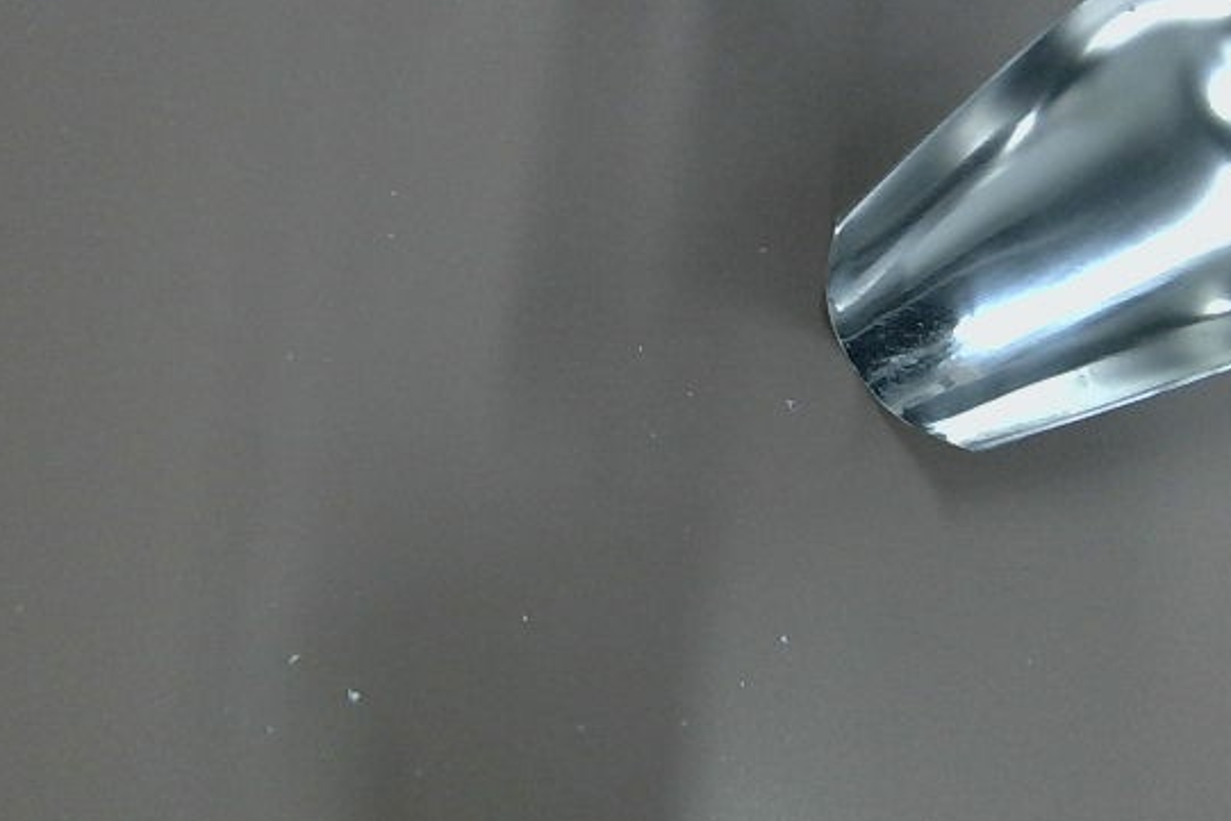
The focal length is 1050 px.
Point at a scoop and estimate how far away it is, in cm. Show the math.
Location: (1170, 194)
Edge pixels: (1063, 20), (1197, 378)
Size in the image = √((1197 - 1063)² + (378 - 20)²) = 382 px
True size ≈ 9.9 cm
Distance from the camera = focal length · true size / size in the image = 1050 · 9.9 / 382 = 27.2 cm
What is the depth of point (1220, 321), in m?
0.27
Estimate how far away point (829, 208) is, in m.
0.29
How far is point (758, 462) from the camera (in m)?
0.29
